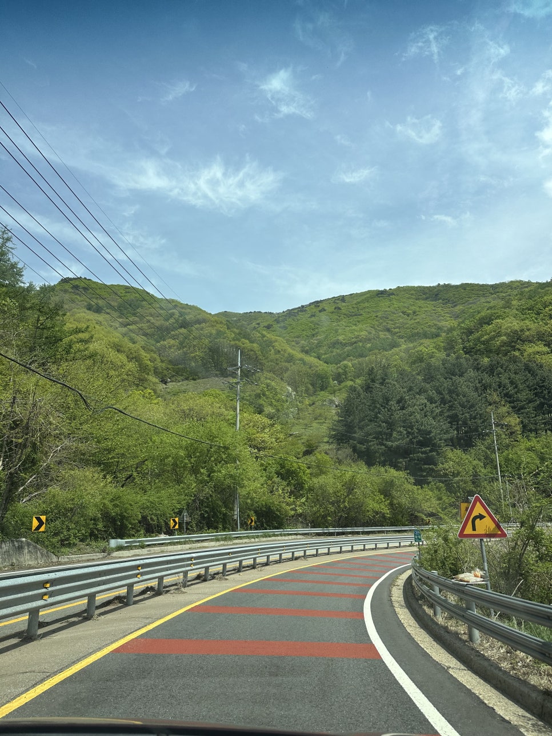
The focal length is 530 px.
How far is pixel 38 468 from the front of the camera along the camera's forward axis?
24344 millimetres

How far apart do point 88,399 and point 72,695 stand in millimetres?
27029

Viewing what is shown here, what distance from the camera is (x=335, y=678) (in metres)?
5.60

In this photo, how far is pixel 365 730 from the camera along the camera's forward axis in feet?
13.4

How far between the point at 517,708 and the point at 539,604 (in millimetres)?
915

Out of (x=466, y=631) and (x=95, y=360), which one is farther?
(x=95, y=360)

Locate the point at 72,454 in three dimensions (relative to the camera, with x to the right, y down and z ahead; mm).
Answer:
(-10119, 4300, 26234)

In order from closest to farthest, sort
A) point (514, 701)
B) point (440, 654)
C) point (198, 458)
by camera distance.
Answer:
point (514, 701)
point (440, 654)
point (198, 458)

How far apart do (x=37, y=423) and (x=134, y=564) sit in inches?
583

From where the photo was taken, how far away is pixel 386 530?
50.9 m

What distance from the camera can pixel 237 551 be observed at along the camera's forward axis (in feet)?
59.1

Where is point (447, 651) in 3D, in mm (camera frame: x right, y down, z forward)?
(2372, 3932, 7320)

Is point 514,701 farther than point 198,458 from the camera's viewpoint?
No

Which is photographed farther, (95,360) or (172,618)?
(95,360)

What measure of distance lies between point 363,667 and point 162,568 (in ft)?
22.9

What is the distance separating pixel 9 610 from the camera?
6293 millimetres

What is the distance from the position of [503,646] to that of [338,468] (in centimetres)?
5699

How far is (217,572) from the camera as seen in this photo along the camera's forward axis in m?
17.7

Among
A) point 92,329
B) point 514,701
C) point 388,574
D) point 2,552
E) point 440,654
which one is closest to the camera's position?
point 514,701

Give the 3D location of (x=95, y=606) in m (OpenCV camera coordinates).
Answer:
(-3.13, 4.12, 9.14)

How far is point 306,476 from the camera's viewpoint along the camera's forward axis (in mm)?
59969

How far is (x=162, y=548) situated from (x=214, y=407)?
31382 millimetres

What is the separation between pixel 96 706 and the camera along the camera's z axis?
14.5 feet
